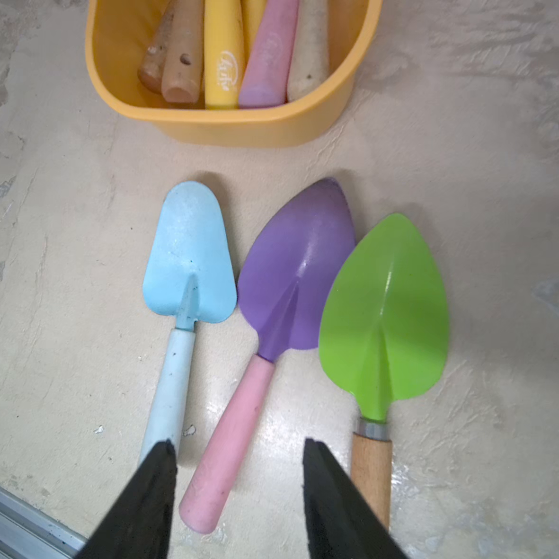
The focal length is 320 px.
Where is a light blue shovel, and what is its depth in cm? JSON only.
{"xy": [187, 287], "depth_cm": 23.8}
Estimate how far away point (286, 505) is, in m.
0.22
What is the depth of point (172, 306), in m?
0.24
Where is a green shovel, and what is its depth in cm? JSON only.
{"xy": [383, 334], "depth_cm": 19.8}
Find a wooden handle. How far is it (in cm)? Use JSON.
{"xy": [181, 85], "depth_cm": 19.3}
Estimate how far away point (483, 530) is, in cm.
18.1
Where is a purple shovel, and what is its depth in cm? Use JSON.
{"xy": [304, 243], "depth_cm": 20.9}
